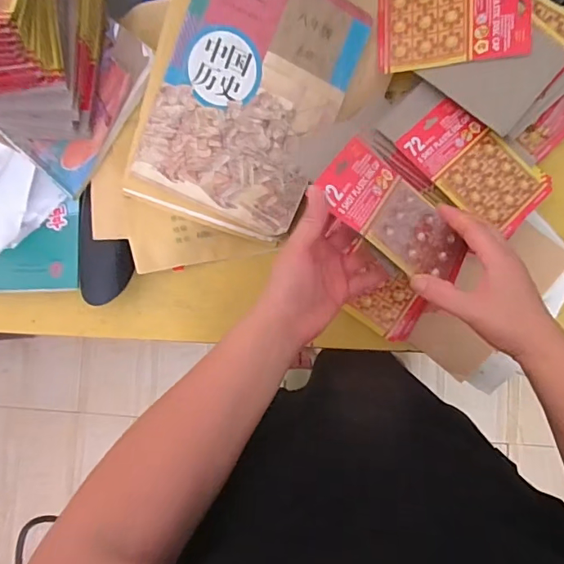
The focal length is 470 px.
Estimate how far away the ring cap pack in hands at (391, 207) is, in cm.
42.2
